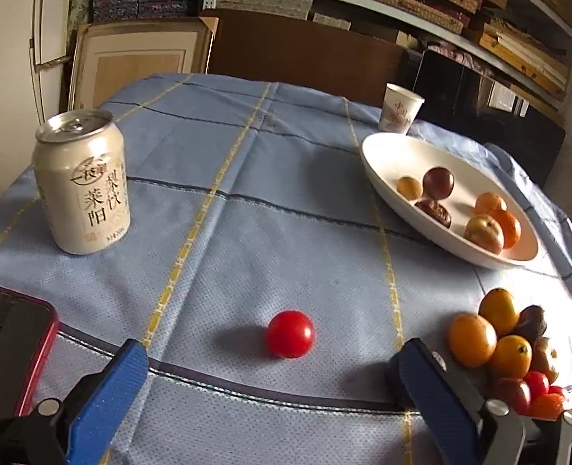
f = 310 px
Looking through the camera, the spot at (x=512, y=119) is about 1.146 m away.
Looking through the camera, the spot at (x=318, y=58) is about 1.166 m away.
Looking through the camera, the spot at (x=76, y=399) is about 0.062 m away.
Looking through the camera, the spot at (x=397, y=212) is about 0.284 m away.
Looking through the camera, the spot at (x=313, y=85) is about 1.234 m away.
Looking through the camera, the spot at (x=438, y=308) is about 0.223 m away.
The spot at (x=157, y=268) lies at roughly 0.198 m from the camera.
